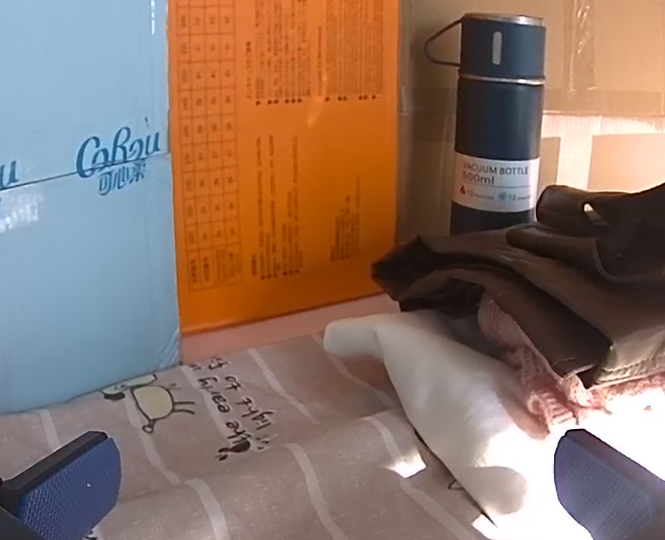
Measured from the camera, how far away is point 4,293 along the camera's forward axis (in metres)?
0.298

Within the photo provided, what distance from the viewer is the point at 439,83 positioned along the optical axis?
1.676 feet

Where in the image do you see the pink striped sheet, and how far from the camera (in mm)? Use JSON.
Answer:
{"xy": [247, 465], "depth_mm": 273}

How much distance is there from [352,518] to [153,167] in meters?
0.213

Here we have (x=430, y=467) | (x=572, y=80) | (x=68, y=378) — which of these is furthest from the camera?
(x=572, y=80)

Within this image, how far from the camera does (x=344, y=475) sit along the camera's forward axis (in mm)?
283

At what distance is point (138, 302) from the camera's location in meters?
0.368

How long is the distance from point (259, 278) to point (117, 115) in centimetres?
18.3

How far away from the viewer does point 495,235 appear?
1.218 feet

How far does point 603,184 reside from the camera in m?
0.650

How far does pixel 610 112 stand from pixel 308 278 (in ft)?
1.192

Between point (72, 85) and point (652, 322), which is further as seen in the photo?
point (72, 85)

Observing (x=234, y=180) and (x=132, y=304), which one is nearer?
(x=132, y=304)

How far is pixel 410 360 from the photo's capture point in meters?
0.332

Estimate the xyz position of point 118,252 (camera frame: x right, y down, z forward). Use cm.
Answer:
(-11.6, -1.0, 35.1)

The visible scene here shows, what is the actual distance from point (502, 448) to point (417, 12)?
0.346 metres

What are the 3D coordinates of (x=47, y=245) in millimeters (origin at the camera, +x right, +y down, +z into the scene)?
(-143, -12, 314)

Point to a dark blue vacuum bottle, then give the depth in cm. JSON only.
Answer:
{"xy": [493, 124], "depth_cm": 47.2}

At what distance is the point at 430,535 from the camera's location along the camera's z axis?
26.3 centimetres
